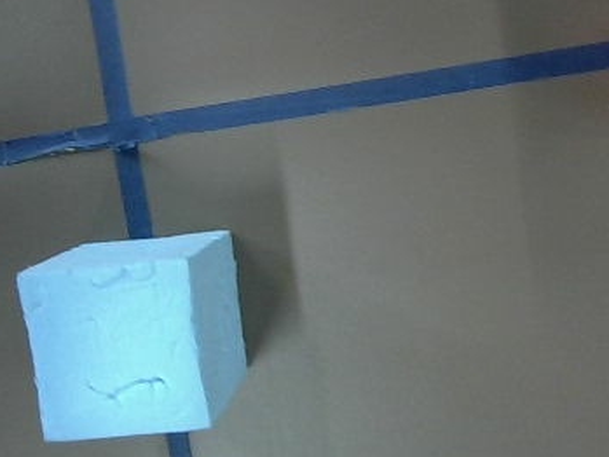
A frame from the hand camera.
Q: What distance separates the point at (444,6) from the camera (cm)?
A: 29.5cm.
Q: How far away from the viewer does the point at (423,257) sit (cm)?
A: 31.1cm.
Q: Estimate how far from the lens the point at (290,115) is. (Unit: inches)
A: 12.2in.
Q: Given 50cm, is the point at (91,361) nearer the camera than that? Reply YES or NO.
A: YES.
